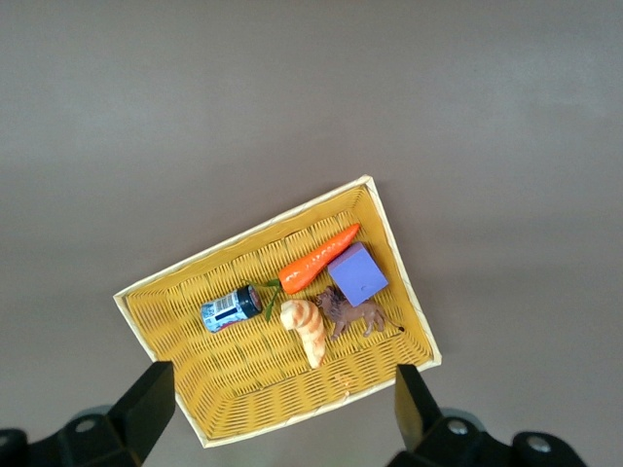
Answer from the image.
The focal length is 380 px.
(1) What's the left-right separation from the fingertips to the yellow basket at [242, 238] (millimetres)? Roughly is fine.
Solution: left by 81 millimetres
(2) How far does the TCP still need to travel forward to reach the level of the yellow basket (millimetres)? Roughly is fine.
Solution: 345 millimetres
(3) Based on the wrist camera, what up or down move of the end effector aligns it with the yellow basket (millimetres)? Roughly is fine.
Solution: up by 15 millimetres
